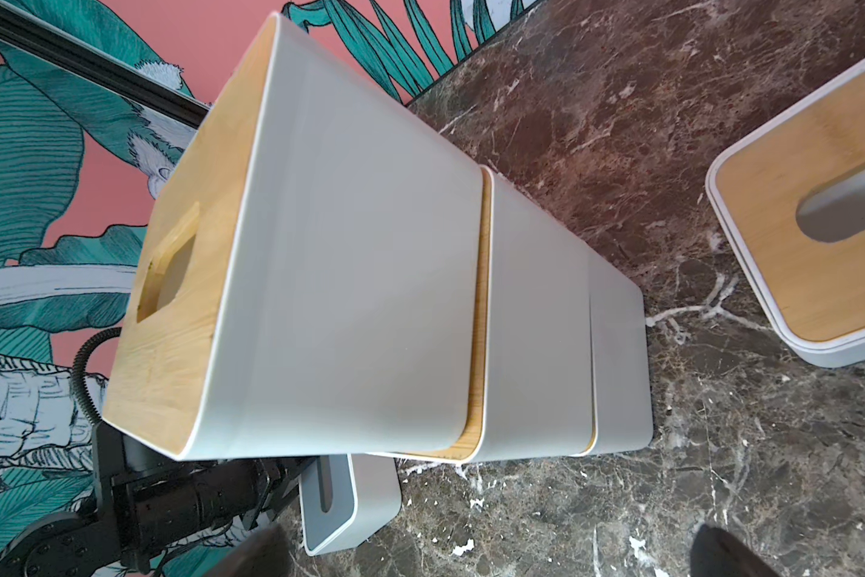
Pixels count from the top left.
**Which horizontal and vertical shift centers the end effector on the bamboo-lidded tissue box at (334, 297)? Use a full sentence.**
Lining the jaws up with the bamboo-lidded tissue box at (334, 297) requires a translation of 1.9 in to the left and 1.4 in up.

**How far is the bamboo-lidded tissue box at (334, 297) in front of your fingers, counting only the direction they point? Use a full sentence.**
Only counting the approach direction, the bamboo-lidded tissue box at (334, 297) is forward of the fingertip plane by 2.0 in.

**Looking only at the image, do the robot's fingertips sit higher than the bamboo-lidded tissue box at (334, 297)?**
No.

